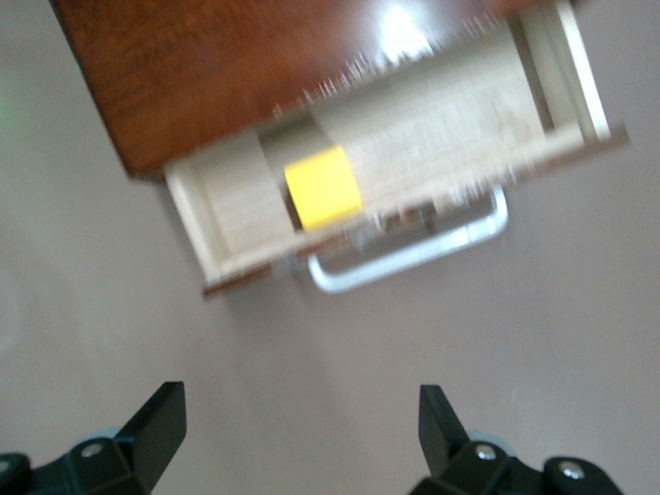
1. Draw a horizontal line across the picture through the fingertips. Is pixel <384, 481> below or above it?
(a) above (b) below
b
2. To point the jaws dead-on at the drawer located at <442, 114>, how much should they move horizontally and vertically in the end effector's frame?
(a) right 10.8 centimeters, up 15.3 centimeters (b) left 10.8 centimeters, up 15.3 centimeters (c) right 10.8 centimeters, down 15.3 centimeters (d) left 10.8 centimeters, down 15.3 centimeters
a
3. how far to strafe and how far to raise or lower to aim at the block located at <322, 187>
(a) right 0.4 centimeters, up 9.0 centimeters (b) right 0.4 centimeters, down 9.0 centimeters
a
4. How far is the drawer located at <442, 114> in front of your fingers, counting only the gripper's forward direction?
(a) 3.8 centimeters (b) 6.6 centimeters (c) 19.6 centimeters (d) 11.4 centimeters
c
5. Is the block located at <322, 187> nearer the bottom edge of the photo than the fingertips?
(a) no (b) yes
a
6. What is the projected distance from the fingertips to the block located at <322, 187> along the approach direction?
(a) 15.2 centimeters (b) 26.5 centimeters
a
